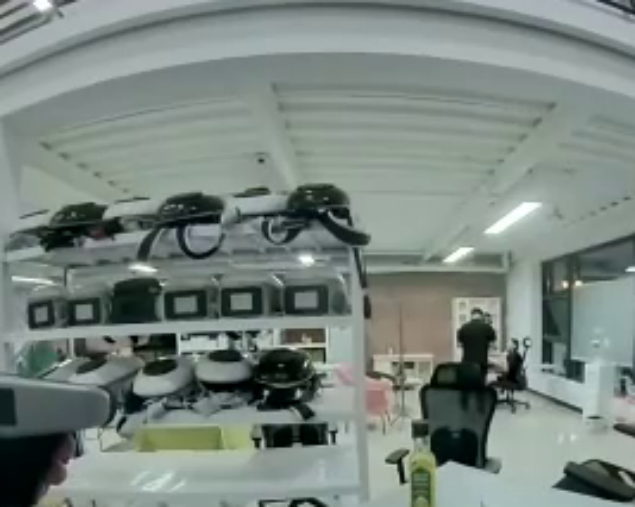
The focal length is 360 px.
Input: I want to know how far the surface at (538, 86) is from the camera.
Output: Roughly 5.5 feet.
Input: I want to know how far the surface at (265, 94) is from the camera.
Output: Roughly 7.6 feet.
Input: I want to know how far the surface at (624, 101) is from the camera.
Output: Roughly 5.1 feet.
